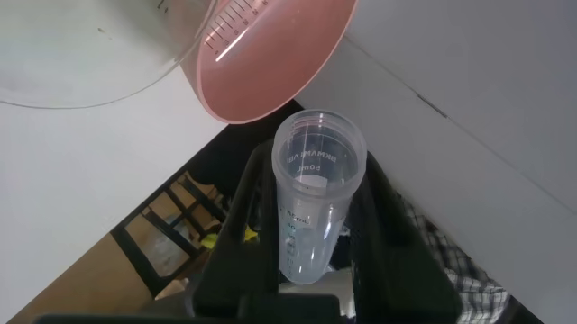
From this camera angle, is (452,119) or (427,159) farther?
(427,159)

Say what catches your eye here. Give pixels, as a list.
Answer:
- emptied test tube [315, 193]

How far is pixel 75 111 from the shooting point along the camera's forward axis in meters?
0.21

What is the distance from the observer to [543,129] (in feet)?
0.87

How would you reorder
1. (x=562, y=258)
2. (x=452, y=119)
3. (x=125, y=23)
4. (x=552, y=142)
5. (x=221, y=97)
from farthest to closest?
(x=562, y=258) → (x=452, y=119) → (x=552, y=142) → (x=221, y=97) → (x=125, y=23)

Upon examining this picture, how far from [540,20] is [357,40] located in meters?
0.21

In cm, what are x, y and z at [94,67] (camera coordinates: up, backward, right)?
(6.5, -19.5, -12.9)

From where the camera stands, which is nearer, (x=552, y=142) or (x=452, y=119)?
(x=552, y=142)

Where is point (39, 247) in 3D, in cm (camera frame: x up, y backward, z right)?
(-8.1, -28.5, -24.3)

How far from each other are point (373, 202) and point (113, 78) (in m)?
0.21

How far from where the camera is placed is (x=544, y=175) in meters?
0.31

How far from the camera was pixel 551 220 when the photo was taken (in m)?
0.35

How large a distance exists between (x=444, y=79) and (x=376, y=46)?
0.09 m

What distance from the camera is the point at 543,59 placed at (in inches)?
8.75

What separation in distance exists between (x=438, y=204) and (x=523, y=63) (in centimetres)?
33.8

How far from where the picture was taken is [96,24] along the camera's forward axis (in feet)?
0.58

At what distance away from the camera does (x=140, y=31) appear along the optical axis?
0.20m

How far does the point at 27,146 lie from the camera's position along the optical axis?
0.658ft
